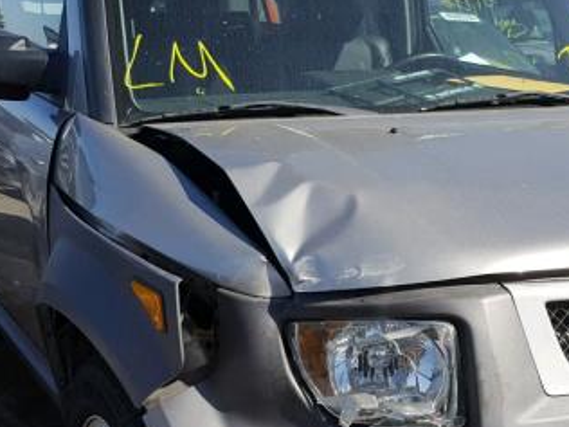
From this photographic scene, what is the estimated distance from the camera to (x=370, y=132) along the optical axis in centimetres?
330

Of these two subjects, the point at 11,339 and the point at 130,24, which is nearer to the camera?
the point at 130,24

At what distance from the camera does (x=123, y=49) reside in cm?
360

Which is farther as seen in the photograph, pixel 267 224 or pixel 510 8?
pixel 510 8

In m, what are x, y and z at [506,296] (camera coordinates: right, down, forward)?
(0.44, 0.16, 2.54)

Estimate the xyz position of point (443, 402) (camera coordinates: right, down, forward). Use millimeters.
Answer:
(318, 378, 2554)

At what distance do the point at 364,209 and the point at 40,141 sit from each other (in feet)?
4.49

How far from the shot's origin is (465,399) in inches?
99.4

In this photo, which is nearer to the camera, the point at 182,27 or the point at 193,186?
the point at 193,186

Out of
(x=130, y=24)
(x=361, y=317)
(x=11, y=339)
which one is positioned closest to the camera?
(x=361, y=317)

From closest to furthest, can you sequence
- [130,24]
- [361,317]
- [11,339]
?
[361,317] → [130,24] → [11,339]

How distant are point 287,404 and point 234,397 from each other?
0.12m

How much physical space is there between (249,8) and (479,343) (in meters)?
1.61

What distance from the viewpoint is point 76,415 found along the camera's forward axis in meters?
3.25

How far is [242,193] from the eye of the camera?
2.81m

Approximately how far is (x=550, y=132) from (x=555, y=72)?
0.74 m

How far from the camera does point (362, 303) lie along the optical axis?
254 centimetres

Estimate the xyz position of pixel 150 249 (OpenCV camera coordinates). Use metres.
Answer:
(-0.29, 0.08, 2.88)

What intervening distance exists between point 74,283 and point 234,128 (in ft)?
1.83

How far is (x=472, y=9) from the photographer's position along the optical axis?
13.7ft

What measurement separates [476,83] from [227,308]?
5.05 ft

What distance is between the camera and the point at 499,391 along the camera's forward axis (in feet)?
8.21

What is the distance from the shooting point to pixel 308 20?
151 inches
